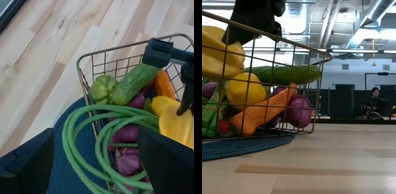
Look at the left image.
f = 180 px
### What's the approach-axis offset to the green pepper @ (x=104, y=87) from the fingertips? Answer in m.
0.235 metres

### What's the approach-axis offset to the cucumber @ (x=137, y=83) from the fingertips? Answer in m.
0.219 metres

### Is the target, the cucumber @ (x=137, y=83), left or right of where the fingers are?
right

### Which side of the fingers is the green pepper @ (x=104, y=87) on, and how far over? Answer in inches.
right: 1.4 inches

